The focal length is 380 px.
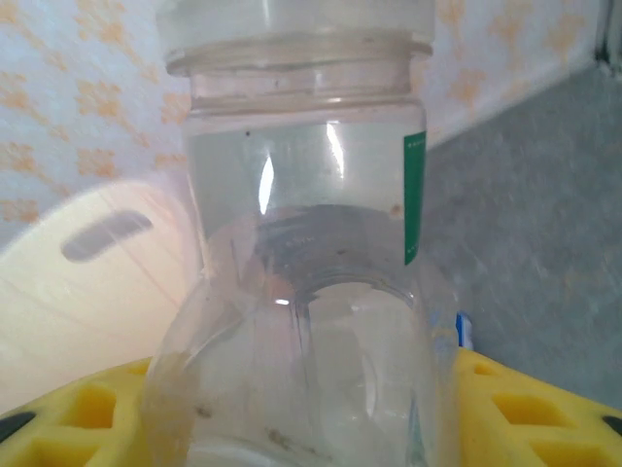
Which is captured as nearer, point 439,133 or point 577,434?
point 577,434

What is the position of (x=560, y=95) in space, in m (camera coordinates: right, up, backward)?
(0.337, 0.184, -0.516)

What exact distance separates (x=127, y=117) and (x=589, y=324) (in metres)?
0.563

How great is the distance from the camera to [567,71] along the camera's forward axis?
547 mm

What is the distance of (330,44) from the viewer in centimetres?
38.7

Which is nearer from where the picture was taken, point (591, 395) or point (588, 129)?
point (591, 395)

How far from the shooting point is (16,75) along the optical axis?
0.415 metres

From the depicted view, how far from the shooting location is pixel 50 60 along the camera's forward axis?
41.2cm

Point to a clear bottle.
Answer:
[306, 243]

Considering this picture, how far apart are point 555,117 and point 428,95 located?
0.170 m

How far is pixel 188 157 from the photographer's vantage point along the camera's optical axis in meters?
0.509

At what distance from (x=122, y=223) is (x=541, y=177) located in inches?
18.39

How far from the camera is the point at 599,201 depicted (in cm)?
41.8

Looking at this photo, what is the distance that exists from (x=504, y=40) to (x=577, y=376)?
428 mm

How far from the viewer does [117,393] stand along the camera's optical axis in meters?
0.070

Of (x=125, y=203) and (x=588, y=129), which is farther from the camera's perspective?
(x=588, y=129)

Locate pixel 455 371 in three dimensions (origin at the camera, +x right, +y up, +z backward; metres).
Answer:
(0.029, -0.030, -0.079)

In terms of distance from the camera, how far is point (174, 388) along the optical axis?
0.072 metres
